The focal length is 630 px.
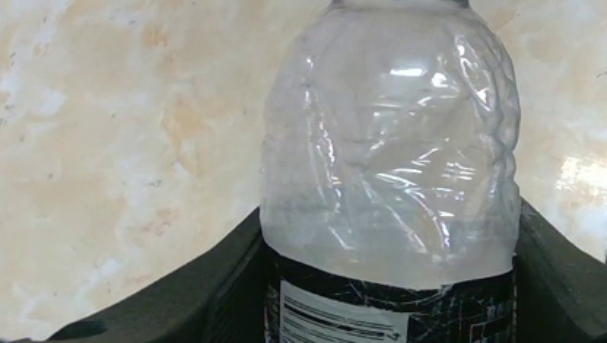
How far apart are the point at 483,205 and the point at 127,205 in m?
0.20

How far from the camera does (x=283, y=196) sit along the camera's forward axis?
0.11 m

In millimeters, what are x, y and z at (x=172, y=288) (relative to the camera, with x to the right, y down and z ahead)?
(-18, 17, 96)

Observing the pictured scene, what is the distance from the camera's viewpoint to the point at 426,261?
0.10 m

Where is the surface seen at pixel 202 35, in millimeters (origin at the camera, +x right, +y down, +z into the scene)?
(-45, -61, 289)

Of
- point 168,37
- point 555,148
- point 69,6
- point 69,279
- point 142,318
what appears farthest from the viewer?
point 69,6

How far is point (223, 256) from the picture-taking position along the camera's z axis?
4.28 inches

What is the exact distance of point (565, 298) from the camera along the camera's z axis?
0.09m

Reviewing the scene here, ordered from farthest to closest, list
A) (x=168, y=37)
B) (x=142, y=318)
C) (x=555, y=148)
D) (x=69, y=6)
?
(x=69, y=6) > (x=168, y=37) > (x=555, y=148) > (x=142, y=318)

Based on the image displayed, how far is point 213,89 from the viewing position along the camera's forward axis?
0.28 meters

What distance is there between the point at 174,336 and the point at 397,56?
0.06m

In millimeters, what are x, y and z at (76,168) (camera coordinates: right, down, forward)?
(-95, -2, 284)

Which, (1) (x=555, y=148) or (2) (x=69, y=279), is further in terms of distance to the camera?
(2) (x=69, y=279)

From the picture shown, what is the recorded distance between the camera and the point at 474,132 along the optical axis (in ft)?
0.34

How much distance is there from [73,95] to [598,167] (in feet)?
0.74

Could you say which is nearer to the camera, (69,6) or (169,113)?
(169,113)

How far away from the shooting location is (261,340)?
0.12 m

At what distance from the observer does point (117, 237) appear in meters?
0.27

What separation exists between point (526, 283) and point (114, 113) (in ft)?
0.72

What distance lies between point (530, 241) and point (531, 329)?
0.02 metres

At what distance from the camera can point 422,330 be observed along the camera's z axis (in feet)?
0.33

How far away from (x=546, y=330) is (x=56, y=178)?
23.5 cm

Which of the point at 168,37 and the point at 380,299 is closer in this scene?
the point at 380,299
